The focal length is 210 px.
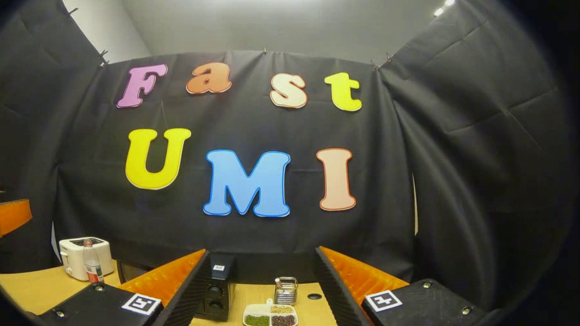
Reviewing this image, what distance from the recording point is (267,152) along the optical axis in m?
0.873

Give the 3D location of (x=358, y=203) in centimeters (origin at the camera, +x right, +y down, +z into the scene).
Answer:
(31.2, 20.1, 88.2)

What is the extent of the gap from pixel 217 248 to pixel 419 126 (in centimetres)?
115.2

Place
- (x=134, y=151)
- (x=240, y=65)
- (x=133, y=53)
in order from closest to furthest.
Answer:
(x=134, y=151) < (x=240, y=65) < (x=133, y=53)

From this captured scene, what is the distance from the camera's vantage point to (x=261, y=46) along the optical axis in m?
2.442

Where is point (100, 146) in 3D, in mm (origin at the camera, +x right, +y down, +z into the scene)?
(-987, -105, 752)

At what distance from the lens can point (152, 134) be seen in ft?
2.731

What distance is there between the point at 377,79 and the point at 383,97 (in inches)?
6.99

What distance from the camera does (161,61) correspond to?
3.241 ft

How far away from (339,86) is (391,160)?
52.9 cm

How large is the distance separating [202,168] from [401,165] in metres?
0.941

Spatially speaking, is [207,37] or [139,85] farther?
[207,37]

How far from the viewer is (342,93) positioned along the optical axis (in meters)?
1.060

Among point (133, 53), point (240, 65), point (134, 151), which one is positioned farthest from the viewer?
point (133, 53)

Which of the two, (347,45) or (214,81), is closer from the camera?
(214,81)

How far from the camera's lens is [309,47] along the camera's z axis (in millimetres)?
2456

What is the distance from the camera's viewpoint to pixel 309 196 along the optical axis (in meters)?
0.851

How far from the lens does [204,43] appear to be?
2241 millimetres

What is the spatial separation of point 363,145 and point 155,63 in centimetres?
134.9

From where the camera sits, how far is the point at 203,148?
84.1 cm

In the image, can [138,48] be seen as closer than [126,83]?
No

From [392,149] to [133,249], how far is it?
1.362 metres

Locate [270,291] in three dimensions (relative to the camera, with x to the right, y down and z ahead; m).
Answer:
(-0.053, 0.561, 0.660)
